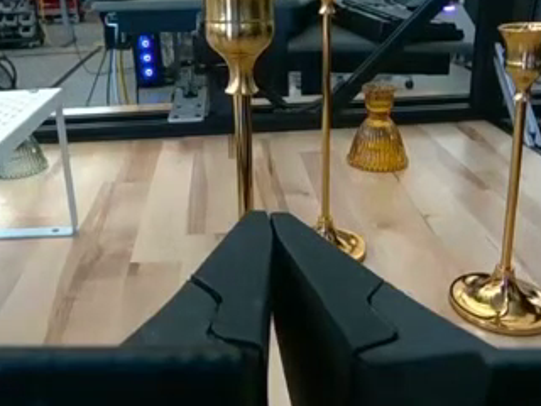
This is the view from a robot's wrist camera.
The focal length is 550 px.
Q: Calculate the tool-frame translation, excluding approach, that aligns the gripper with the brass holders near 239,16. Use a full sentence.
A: The in-plane displacement from the gripper axis to the brass holders near 239,16 amounts to 0.4 cm to the left and 3.1 cm up.
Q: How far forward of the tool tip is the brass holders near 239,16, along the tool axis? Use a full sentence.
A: Depth-wise, along the approach, the brass holders near 239,16 lies in front of the fingers by 9.1 cm.
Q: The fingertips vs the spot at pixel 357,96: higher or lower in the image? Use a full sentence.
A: In the image, the fingertips appear lower than the spot at pixel 357,96.
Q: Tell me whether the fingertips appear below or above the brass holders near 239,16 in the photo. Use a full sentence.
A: In the photo, the fingertips are below the brass holders near 239,16.
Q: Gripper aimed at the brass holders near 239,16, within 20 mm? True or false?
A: False
